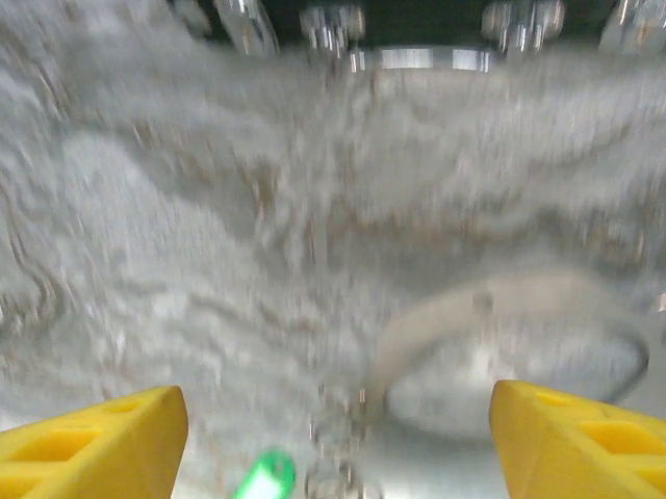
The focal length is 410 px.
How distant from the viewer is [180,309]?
23.1 centimetres

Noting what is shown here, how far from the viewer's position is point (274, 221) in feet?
0.76

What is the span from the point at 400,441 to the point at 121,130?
26.0 centimetres

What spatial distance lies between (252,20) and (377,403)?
0.694ft

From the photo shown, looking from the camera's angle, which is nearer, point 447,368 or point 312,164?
point 447,368

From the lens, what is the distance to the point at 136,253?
0.25 meters

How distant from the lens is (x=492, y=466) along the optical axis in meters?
0.18

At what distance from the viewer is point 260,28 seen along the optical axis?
0.23m

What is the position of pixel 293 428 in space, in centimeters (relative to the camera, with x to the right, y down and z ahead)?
(-2.0, 8.9, 20.1)

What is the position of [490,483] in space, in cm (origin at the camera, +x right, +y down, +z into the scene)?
(6.8, 10.2, 17.6)

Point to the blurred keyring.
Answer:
[458,307]

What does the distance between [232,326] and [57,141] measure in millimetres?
195

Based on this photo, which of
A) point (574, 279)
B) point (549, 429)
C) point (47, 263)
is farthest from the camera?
point (47, 263)

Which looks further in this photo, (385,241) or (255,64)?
(255,64)

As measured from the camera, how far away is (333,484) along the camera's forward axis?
19.0cm

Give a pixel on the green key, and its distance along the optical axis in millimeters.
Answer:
(265,476), 198 millimeters

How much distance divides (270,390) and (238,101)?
0.579ft

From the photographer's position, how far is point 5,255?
271 mm

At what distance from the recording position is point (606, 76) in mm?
209
